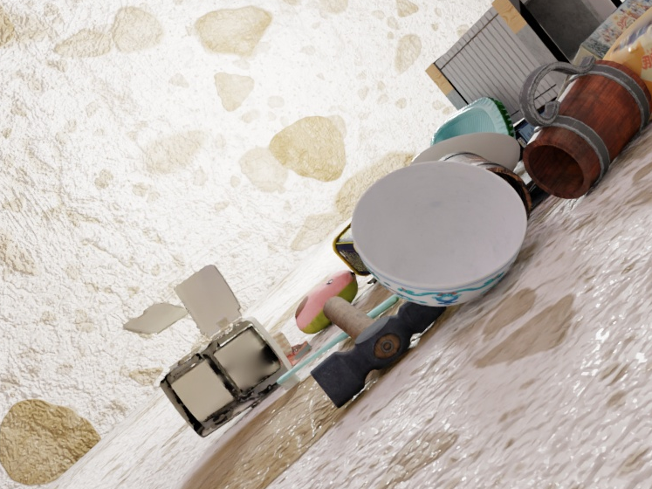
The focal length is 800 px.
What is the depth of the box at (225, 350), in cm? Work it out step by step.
Edges: (175, 287), (260, 401)
Actual size parallel to the image plane ≈ 18.1 cm
Apparent size = √((260 − 175)² + (401 − 287)²) = 142 px
Depth = focal length × actual size / apparent size = 800 × 18.1 / 142 = 102.0 cm
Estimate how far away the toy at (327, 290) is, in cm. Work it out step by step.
Edges: (354, 273), (299, 329)
Actual size parallel to the image plane ≈ 11.1 cm
Apparent size = √((354 − 299)² + (329 − 273)²) = 78 px
Depth = focal length × actual size / apparent size = 800 × 11.1 / 78 = 113.8 cm
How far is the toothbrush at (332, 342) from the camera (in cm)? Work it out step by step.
Edges: (281, 386), (392, 295)
Actual size parallel to the image plane ≈ 16.4 cm
Apparent size = √((392 − 281)² + (386 − 295)²) = 144 px
Depth = focal length × actual size / apparent size = 800 × 16.4 / 144 = 91.1 cm
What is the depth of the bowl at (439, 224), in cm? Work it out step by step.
Edges: (351, 230), (527, 230)
Actual size parallel to the image plane ≈ 14.9 cm
Apparent size = 527 − 351 = 176 px
Depth = focal length × actual size / apparent size = 800 × 14.9 / 176 = 67.7 cm
